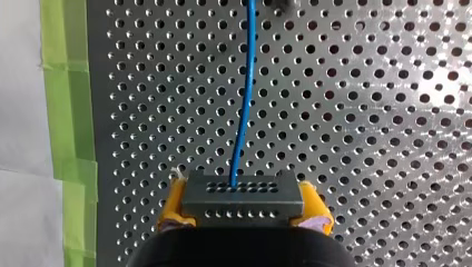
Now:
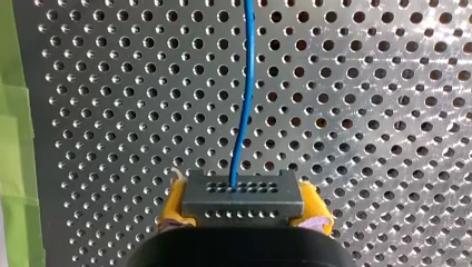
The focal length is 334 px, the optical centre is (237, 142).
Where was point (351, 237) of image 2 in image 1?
out of view
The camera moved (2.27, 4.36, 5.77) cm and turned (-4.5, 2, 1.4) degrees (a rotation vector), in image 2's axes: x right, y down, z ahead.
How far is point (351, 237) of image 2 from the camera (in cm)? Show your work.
Same point in image 1: out of view, so can't triangulate
Estimated depth ≈ 29.7 cm
